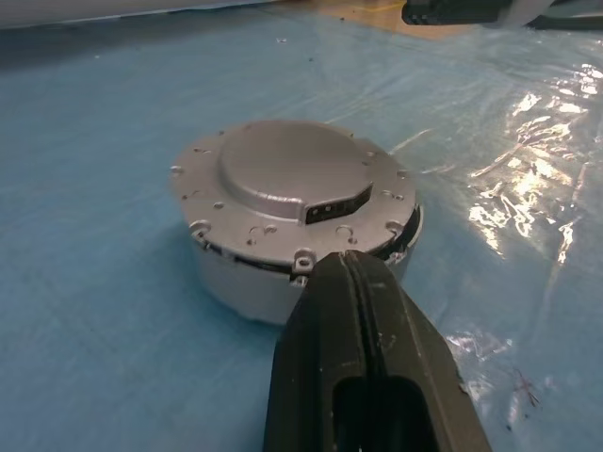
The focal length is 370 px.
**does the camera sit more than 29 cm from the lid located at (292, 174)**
no

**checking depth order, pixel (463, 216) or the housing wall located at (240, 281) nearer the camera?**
It's the housing wall located at (240, 281).

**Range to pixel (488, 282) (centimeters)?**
16.3 cm or so.

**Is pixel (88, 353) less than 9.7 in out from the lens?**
yes

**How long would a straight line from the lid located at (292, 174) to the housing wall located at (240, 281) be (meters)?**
Somewhere around 0.040 m.

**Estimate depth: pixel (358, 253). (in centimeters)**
Around 9.5 cm.

